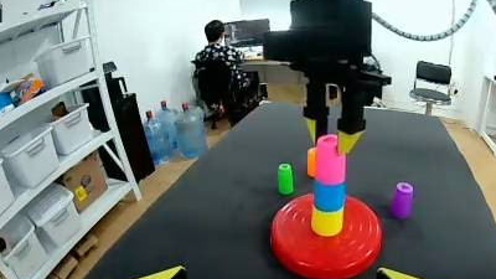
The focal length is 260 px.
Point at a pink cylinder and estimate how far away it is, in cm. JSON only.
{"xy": [330, 164], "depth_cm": 31.6}
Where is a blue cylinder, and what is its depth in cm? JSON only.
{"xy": [330, 196], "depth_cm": 33.9}
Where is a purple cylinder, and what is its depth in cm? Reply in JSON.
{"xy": [404, 192], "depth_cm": 39.5}
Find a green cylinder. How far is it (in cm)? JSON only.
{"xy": [285, 170], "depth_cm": 48.1}
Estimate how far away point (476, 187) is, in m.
0.476
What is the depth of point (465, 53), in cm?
235.2
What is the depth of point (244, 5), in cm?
297.4
